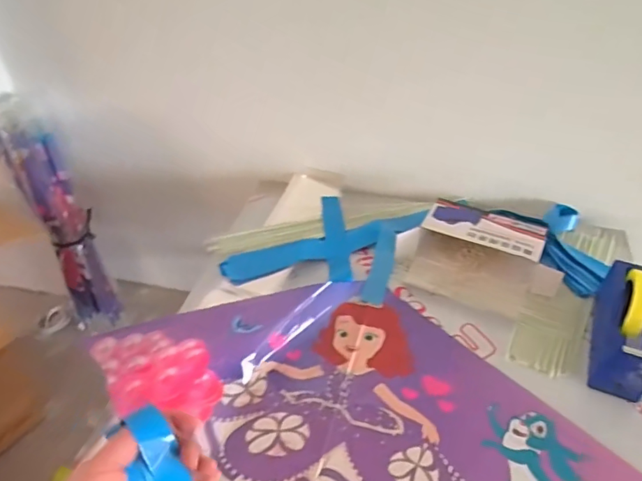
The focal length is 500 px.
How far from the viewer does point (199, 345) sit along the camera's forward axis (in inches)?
30.35

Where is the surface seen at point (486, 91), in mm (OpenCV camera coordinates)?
(465, -418, 1409)

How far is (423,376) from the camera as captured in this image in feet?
2.523

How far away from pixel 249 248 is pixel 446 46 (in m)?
0.857

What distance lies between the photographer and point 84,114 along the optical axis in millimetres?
1183

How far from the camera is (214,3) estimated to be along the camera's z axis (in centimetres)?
117.2

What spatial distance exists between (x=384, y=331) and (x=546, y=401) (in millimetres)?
258

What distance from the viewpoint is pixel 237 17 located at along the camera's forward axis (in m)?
1.203

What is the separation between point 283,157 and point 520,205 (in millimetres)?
672

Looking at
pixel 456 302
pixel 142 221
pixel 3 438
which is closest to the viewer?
pixel 456 302

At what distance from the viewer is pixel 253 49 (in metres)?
1.254

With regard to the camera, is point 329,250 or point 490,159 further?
point 490,159

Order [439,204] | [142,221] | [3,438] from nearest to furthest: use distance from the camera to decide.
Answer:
[439,204] < [3,438] < [142,221]

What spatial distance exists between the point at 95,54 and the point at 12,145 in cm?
28.1

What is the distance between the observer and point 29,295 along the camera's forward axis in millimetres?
1398

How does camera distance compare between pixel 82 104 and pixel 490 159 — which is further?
pixel 490 159

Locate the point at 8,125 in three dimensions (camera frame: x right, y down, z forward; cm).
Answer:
(-67.5, -24.9, 108.4)

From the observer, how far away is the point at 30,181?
114.2 cm

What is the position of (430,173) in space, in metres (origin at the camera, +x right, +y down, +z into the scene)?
(0.320, -0.194, 1.461)

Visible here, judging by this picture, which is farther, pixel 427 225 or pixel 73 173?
pixel 73 173

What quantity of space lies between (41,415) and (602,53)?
1634 millimetres

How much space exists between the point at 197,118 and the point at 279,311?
0.675 m

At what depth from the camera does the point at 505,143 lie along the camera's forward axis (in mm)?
1408
